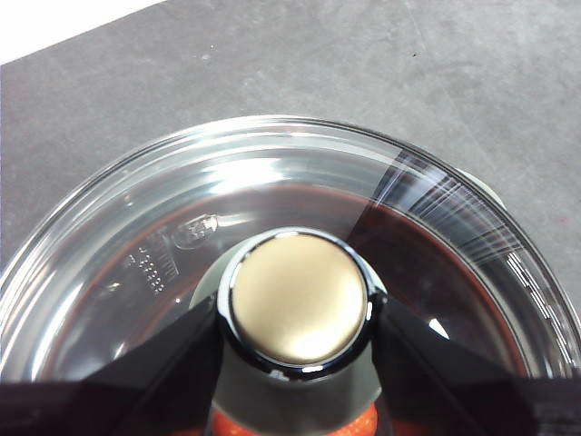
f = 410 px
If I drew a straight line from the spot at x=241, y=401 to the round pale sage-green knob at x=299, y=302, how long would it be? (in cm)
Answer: Just about 3.2 centimetres.
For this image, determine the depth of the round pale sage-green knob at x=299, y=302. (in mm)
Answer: It's about 109 millimetres away.
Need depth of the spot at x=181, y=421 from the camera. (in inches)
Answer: About 3.5 inches from the camera.
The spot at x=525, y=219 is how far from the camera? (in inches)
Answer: About 15.2 inches.
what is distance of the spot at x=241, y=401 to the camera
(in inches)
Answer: About 4.4 inches from the camera.
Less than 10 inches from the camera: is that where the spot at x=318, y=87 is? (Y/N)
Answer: N
